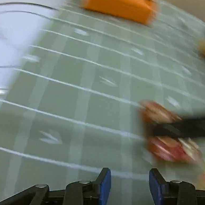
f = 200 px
depth of the cloth located at (75, 87):
0.22 m
lens-to-spot at pixel (13, 52) distance:
0.23 m
lens-to-spot at pixel (99, 146) distance:
0.18 m
depth reading for the spot at pixel (154, 111):
0.22 m
estimated depth of the spot at pixel (107, 5):
0.36 m
the spot at pixel (127, 152) camera depth:
0.19 m
